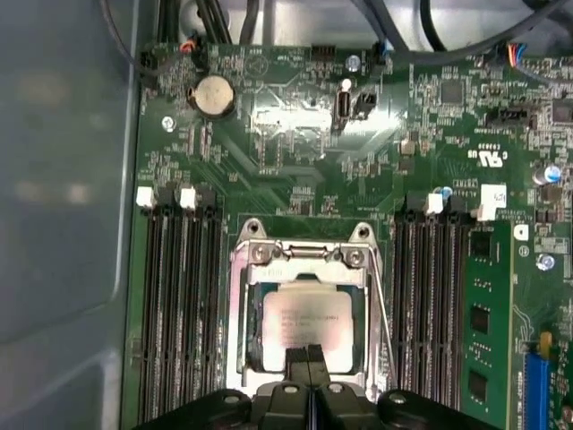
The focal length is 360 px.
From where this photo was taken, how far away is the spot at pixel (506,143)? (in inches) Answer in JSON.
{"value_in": 7.1}
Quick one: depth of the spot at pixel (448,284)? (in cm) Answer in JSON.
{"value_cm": 17.4}
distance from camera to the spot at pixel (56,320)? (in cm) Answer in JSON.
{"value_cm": 12.9}
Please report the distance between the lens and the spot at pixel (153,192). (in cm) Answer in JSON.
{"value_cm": 16.7}
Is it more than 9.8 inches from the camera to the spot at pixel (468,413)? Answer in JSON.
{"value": false}
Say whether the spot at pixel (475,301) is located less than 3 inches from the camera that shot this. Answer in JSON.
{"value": false}
